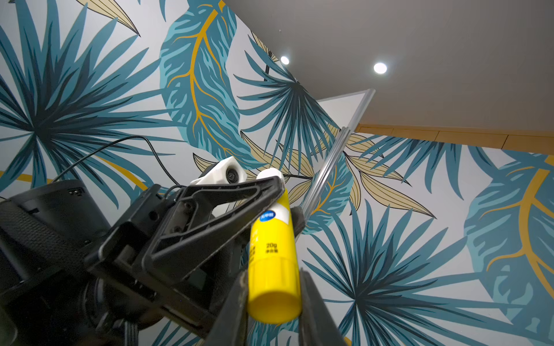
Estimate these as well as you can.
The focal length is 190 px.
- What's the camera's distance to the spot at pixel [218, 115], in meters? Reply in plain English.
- The spot at pixel [218, 115] has a depth from the camera of 0.557 m.
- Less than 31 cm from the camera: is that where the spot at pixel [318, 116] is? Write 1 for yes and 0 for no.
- 0
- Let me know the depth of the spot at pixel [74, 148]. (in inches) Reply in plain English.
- From the viewpoint of this photo, the spot at pixel [74, 148] is 17.2 in away.
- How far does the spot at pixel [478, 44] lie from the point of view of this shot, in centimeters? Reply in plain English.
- Along the camera's viewing axis, the spot at pixel [478, 44] is 138.0 cm out.
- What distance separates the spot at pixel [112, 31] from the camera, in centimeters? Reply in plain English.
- The spot at pixel [112, 31] has a depth from the camera of 42.4 cm.
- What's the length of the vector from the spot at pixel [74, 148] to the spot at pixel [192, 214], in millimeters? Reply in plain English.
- The distance of the spot at pixel [74, 148] from the spot at pixel [192, 214] is about 499 mm.
